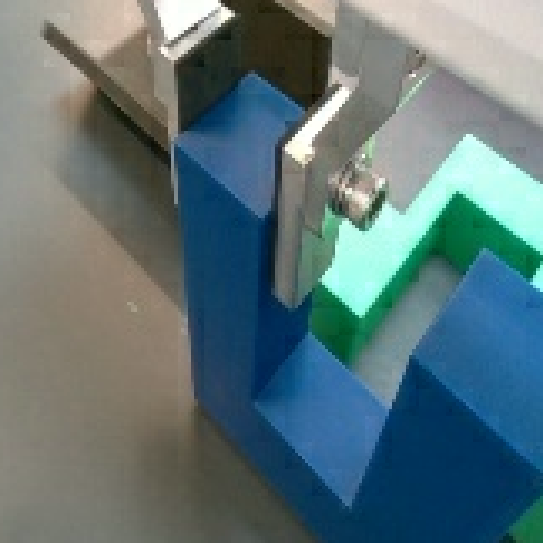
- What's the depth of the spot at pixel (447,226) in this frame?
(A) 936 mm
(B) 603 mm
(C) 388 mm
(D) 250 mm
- (D)
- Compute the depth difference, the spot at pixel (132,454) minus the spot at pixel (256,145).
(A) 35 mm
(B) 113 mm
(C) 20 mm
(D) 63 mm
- (D)
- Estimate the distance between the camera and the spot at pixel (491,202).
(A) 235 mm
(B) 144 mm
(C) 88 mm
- (A)
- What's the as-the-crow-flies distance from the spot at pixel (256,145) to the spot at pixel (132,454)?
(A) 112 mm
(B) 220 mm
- (A)
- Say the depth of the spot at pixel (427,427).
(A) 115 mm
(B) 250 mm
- (A)
